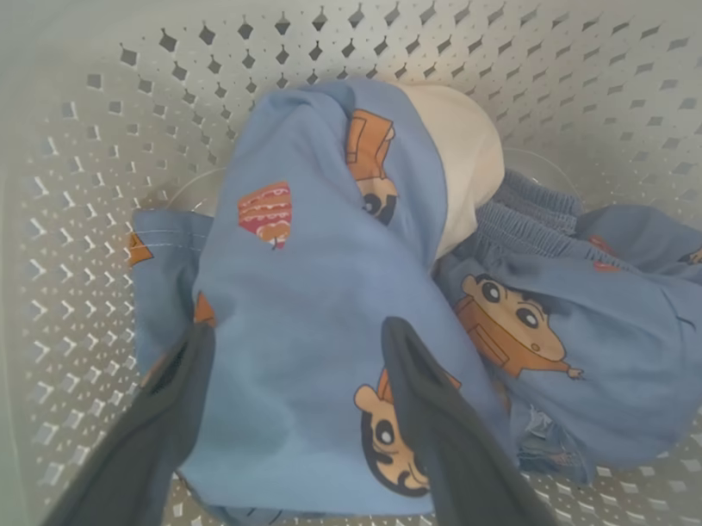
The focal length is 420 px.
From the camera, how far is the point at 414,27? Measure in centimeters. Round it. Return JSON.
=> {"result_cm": 14}
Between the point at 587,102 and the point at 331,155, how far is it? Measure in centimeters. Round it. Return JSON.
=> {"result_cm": 12}
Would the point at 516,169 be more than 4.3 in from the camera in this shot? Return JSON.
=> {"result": true}
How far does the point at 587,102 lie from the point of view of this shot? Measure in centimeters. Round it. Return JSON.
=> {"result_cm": 19}
